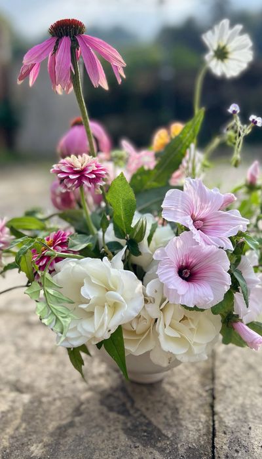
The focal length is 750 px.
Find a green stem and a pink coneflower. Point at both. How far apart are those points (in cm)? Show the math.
Green stem: pixel (81, 100), depth: about 72.8 cm
Pink coneflower: pixel (62, 56), depth: about 69.6 cm
Difference across the image: about 3.9 cm
Depth difference = 72.8 - 69.6 = 3.2 cm
Straight-line distance = sqrt(difference across the image^2 + depth difference^2) = sqrt(3.9^2 + 3.2^2) = 5.0 cm
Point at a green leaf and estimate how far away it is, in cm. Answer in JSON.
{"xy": [168, 158], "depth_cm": 84.4}
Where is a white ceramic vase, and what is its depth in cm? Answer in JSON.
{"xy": [140, 367], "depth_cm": 79.6}
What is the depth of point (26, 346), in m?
1.019
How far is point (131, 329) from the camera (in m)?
0.732
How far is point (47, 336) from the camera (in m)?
1.050
